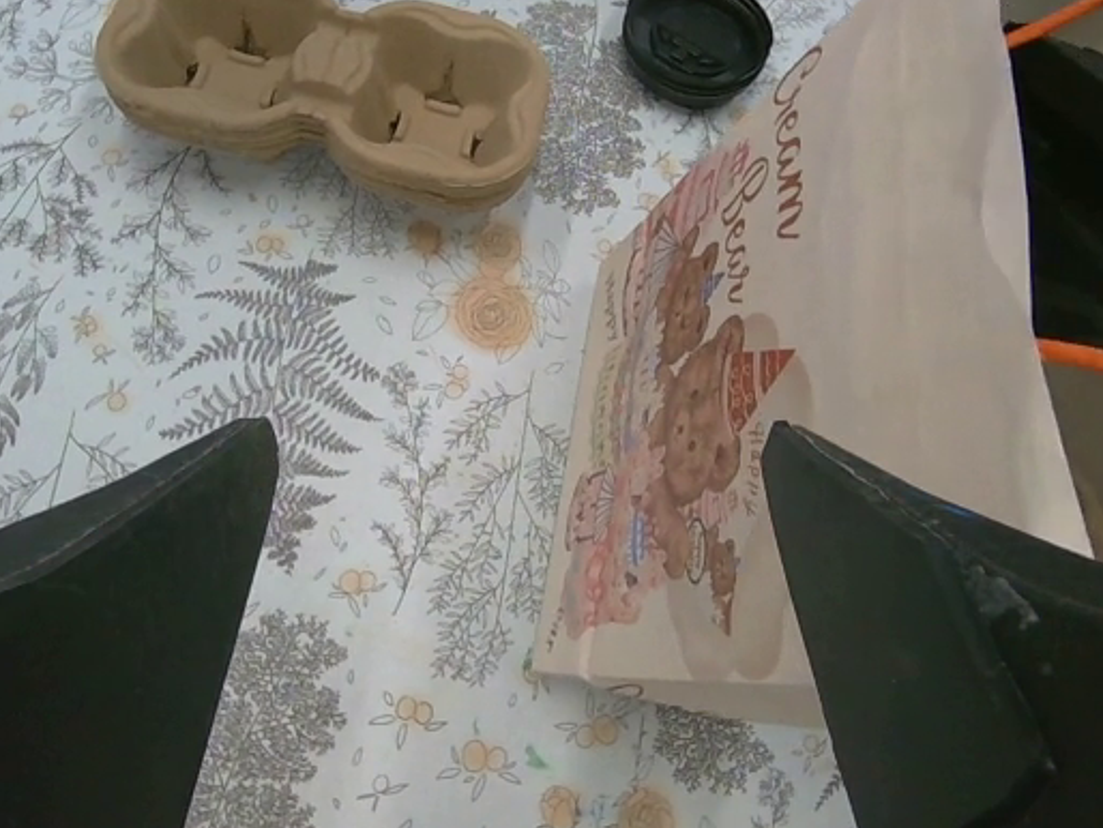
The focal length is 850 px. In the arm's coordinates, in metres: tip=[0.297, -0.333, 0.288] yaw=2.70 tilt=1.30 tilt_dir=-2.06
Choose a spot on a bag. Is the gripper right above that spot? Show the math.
Bag: at (829, 279)
Where the gripper would land: (417, 609)
Offset right in the picture ≈ 0.084 m
Offset up in the picture ≈ 0.056 m
Picture right, in the arm's axes = (cos(yaw), sin(yaw)) = (cos(2.70), sin(2.70)) = (-0.904, 0.427)
Picture up, in the arm's axes = (-sin(yaw), cos(yaw)) = (-0.427, -0.904)
Move = offset right × picture right + offset up × picture up = 0.084 × (-0.904, 0.427) + 0.056 × (-0.427, -0.904) = (-0.100, -0.015) m
Goal = tip + move = (0.297, -0.333) + (-0.100, -0.015) = (0.197, -0.348) m
Distance to move = √((-0.100)² + (-0.015)²) = 0.101 m
Lined up (within 0.02 m)? 0.101 ≥ 0.02, so no
